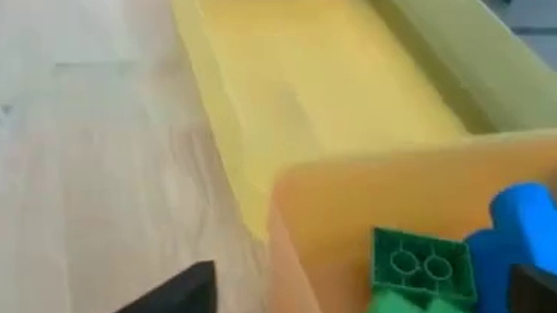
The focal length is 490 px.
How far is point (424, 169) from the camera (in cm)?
21.5
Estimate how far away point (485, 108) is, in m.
0.316
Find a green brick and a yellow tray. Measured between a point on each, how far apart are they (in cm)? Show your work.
Green brick: at (419, 264), depth ≈ 23.0 cm
Yellow tray: at (357, 60), depth ≈ 35.6 cm
Gap in the image plane ≈ 13.5 cm
Depth gap = 35.6 − 23.0 = 12.6 cm
Distance = √(gap in the image plane² + depth gap²) = √(13.5² + 12.6²) = 18.5 cm
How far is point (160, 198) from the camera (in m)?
0.243
